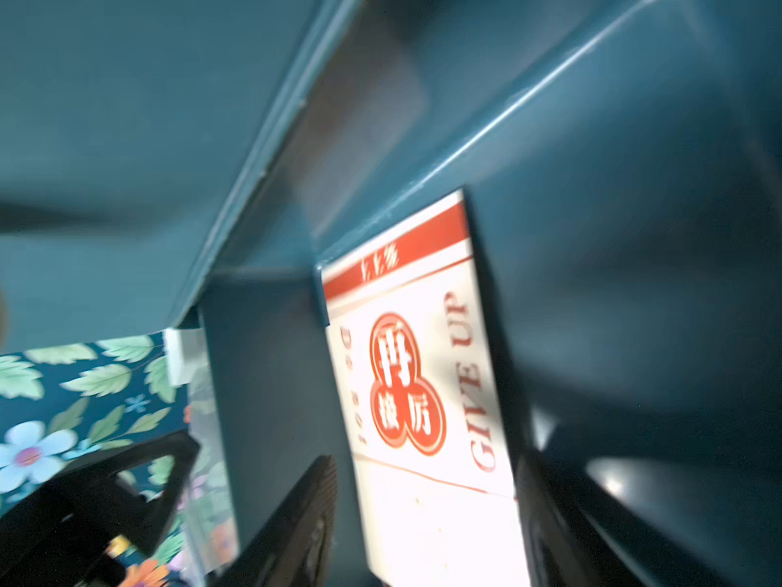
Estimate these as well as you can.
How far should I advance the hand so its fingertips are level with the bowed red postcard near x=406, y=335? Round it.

Roughly 0.04 metres.

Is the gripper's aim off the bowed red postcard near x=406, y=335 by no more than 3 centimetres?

yes

